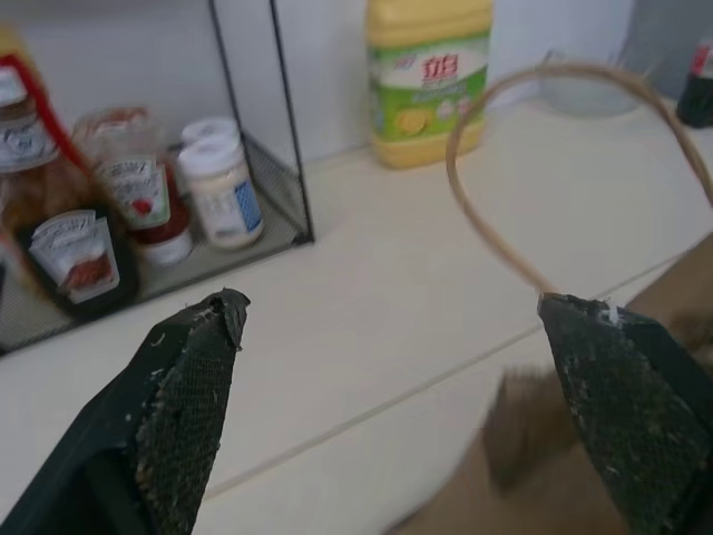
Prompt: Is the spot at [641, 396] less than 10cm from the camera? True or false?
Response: True.

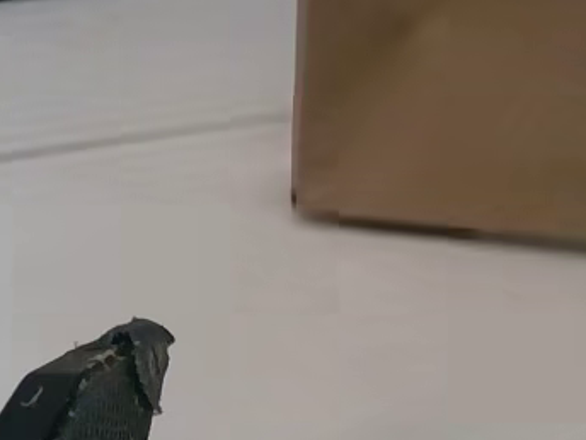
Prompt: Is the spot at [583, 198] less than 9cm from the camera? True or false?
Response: False.

